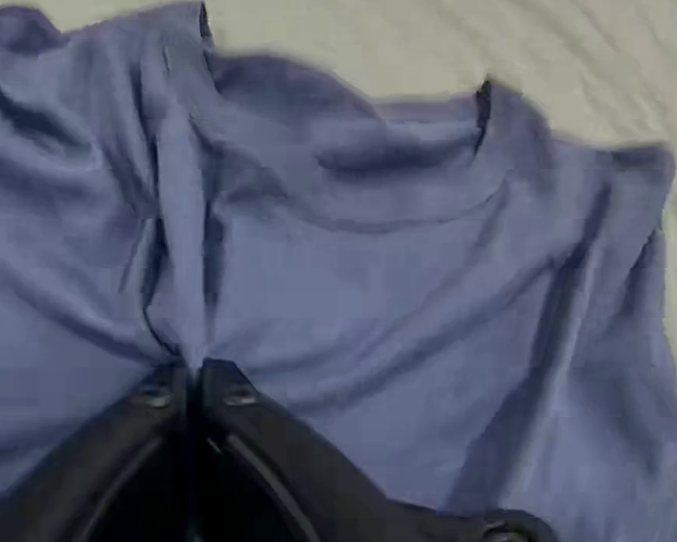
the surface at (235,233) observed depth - 13.6 cm
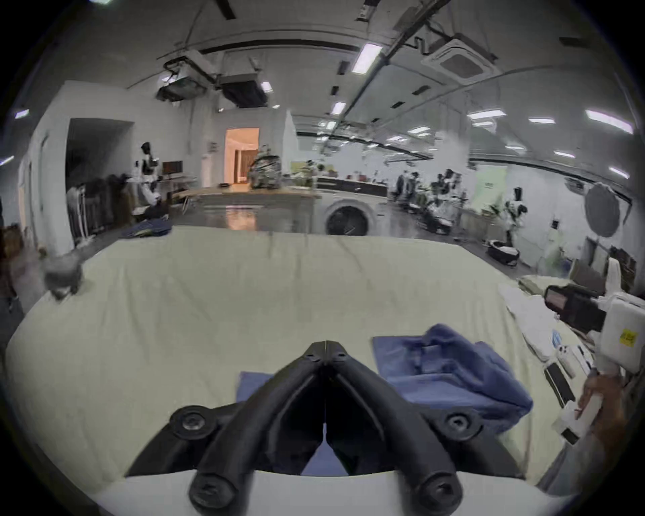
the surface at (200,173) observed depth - 454.9 cm
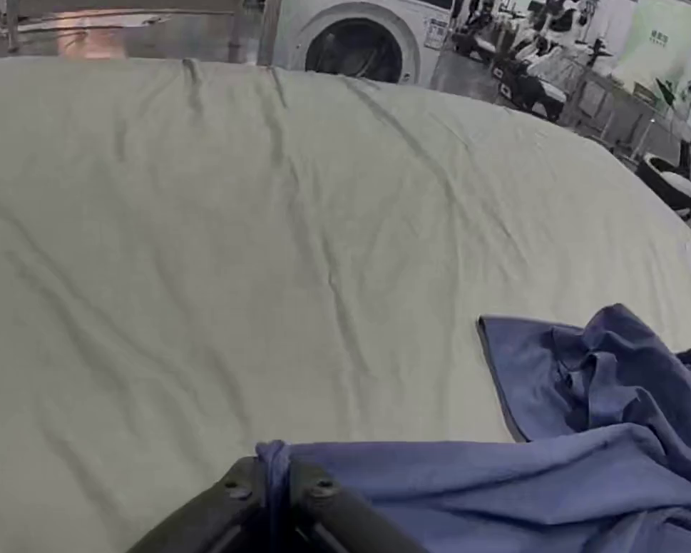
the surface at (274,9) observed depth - 108.6 cm
